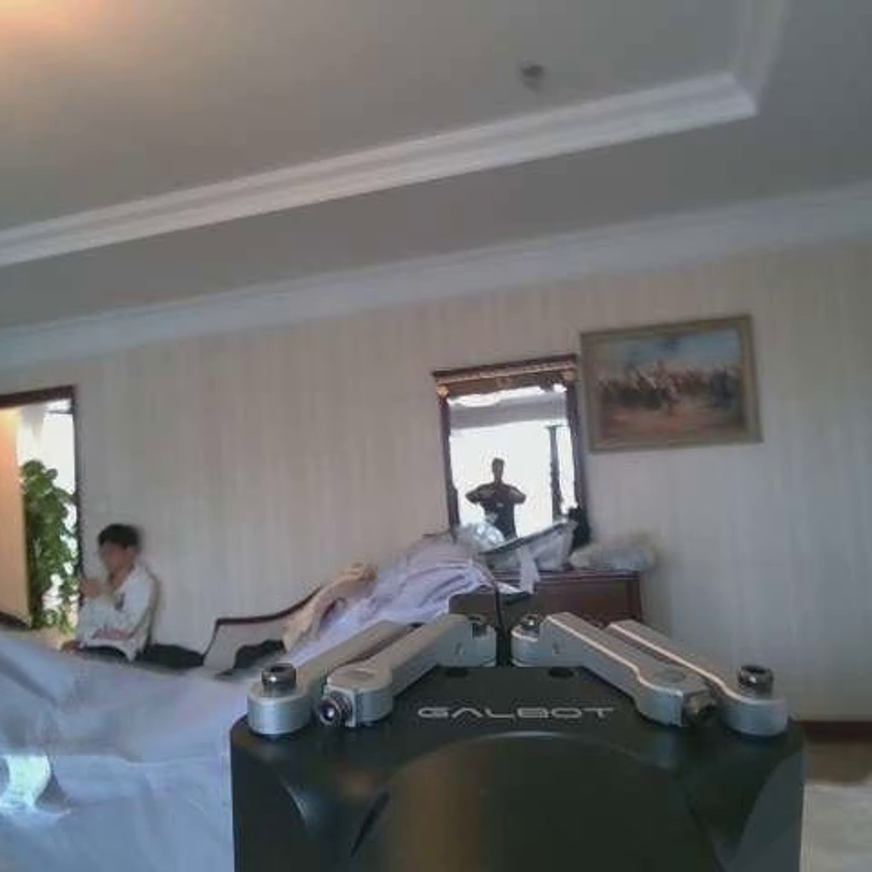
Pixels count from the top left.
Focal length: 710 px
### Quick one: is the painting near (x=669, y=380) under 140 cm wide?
yep

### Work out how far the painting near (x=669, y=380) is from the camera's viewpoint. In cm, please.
348.3

